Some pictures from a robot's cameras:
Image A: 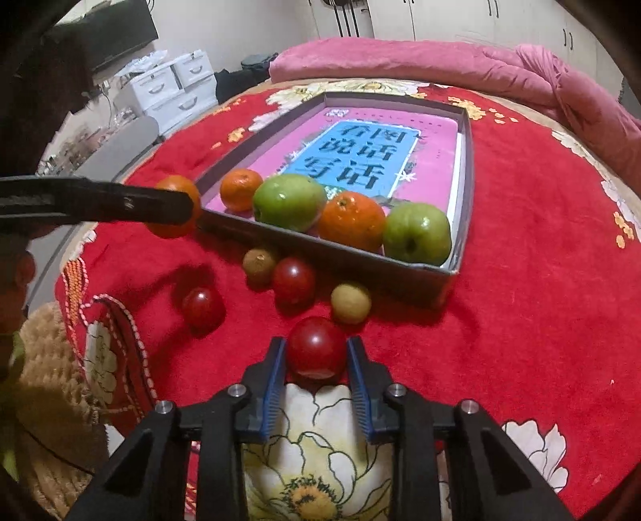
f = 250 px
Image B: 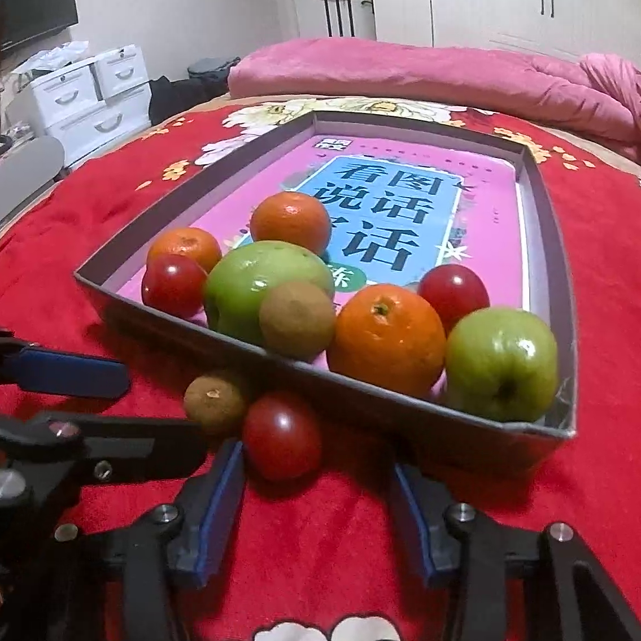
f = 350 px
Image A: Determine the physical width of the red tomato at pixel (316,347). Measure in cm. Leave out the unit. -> 3
